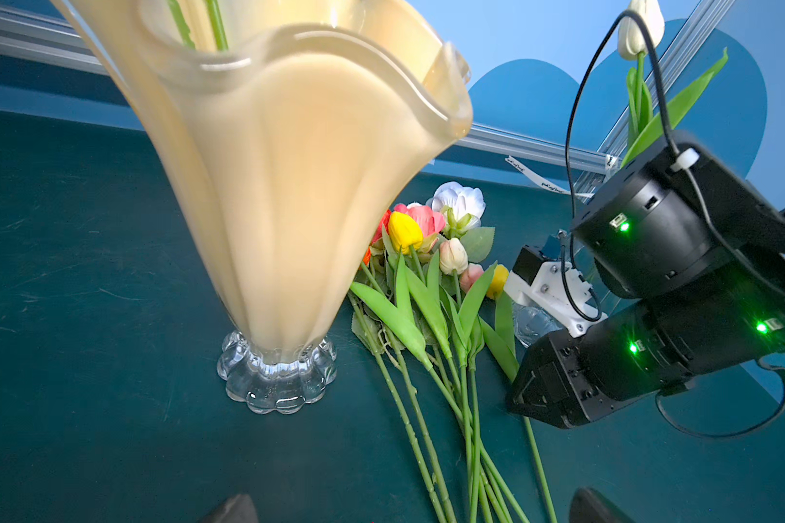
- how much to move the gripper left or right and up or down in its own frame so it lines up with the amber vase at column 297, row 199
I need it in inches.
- The gripper should go 1.6 inches left and 2.7 inches up.
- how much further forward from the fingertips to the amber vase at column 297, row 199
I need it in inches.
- Approximately 2.3 inches.
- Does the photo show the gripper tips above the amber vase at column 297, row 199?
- No.
